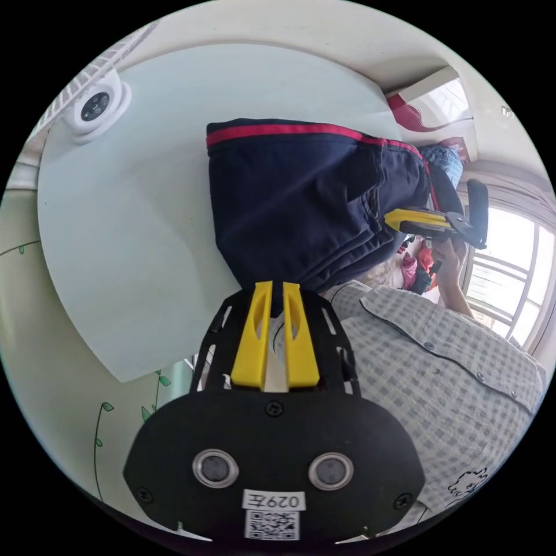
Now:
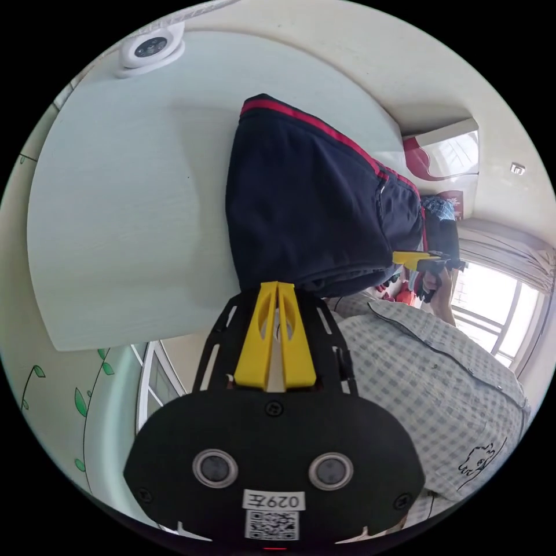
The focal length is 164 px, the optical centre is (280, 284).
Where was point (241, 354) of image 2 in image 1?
on the gripper
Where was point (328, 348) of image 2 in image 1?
on the gripper
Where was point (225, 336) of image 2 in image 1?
on the gripper
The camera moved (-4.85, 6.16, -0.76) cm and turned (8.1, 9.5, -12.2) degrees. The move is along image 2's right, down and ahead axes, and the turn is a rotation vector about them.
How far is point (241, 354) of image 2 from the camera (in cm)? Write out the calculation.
Match in image 1: it moves with the camera, so can't triangulate
Depth by eye: about 7.1 cm
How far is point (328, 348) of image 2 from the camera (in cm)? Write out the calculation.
Match in image 1: it moves with the camera, so can't triangulate
Depth by eye: about 7.5 cm
